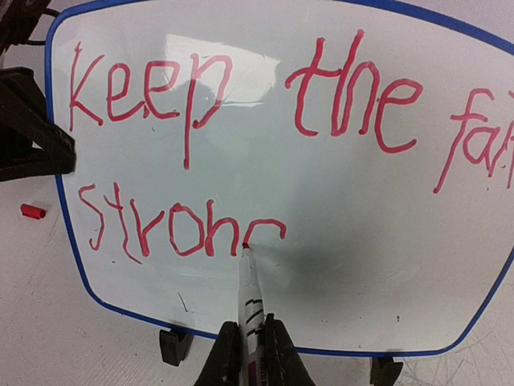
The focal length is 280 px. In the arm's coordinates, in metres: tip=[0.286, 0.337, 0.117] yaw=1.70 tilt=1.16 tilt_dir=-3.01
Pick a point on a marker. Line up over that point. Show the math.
Marker: at (254, 374)
Spot straight below the gripper: (256, 334)
Offset right in the picture: about -0.001 m
Offset up in the picture: about -0.017 m
Picture right, in the arm's axes = (cos(yaw), sin(yaw)) = (cos(1.70), sin(1.70)) = (-0.129, 0.992)
Picture up, in the arm's axes = (-sin(yaw), cos(yaw)) = (-0.992, -0.129)
Move = offset right * picture right + offset up * picture up = -0.001 * (-0.129, 0.992) + (-0.017) * (-0.992, -0.129) = (0.017, 0.001) m
Target = tip + move = (0.286, 0.337) + (0.017, 0.001) = (0.303, 0.338) m
Distance to move = sqrt(0.017^2 + 0.001^2) = 0.017 m
Already lined up (within 0.02 m)? 0.017 < 0.02, so yes
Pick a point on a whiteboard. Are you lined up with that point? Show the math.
Whiteboard: at (336, 136)
Spot straight below the gripper: (256, 334)
Offset right in the picture: about 0.034 m
Offset up in the picture: about 0.069 m
Picture right, in the arm's axes = (cos(yaw), sin(yaw)) = (cos(1.70), sin(1.70)) = (-0.129, 0.992)
Picture up, in the arm's axes = (-sin(yaw), cos(yaw)) = (-0.992, -0.129)
Move = offset right * picture right + offset up * picture up = 0.034 * (-0.129, 0.992) + 0.069 * (-0.992, -0.129) = (-0.073, 0.025) m
Target = tip + move = (0.286, 0.337) + (-0.073, 0.025) = (0.213, 0.362) m
Distance to move = sqrt((-0.073)^2 + 0.025^2) = 0.077 m
Lined up (within 0.02 m)? 0.077 >= 0.02, so no
